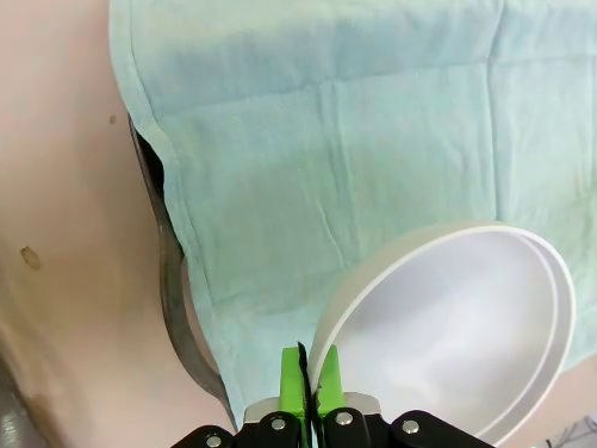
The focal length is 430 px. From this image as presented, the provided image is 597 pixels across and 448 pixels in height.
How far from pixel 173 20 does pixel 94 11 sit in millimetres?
52

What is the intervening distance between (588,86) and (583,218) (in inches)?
3.98

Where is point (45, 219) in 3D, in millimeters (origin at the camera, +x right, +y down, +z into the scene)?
(-145, -2, 219)

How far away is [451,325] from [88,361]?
224mm

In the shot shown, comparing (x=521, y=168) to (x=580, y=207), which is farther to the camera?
(x=580, y=207)

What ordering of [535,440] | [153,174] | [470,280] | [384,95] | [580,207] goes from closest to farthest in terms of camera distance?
[470,280] < [153,174] < [384,95] < [580,207] < [535,440]

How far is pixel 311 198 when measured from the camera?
236 mm

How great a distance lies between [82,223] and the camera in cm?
22.4

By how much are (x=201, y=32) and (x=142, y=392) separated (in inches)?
9.08

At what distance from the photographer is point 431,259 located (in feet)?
0.52

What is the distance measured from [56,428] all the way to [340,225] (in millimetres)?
260

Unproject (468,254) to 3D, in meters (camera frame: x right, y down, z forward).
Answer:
(0.065, 0.012, 0.156)

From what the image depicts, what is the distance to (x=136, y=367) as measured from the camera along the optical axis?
10.32 inches

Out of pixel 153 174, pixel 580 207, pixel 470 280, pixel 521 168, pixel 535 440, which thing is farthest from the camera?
pixel 535 440

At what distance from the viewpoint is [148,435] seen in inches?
11.16

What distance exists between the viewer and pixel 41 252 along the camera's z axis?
0.22 metres

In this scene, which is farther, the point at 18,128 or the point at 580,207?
the point at 580,207

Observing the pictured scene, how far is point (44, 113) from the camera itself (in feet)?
0.66

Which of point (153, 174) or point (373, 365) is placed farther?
point (153, 174)

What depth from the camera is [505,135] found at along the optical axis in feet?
0.81

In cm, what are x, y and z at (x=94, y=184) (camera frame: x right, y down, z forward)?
(-11.2, -2.2, 21.9)

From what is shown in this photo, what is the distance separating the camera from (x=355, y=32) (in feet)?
0.63

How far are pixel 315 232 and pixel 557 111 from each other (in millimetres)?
184
